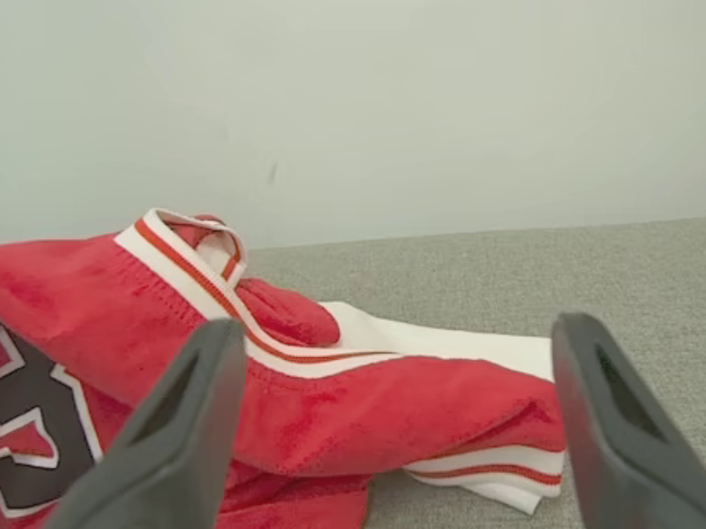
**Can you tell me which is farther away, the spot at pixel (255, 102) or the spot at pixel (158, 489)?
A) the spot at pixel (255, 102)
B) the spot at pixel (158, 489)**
A) the spot at pixel (255, 102)

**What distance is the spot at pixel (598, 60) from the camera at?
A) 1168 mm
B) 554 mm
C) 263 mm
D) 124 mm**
B) 554 mm

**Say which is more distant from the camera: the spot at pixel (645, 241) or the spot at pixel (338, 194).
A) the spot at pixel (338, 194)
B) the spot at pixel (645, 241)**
A) the spot at pixel (338, 194)

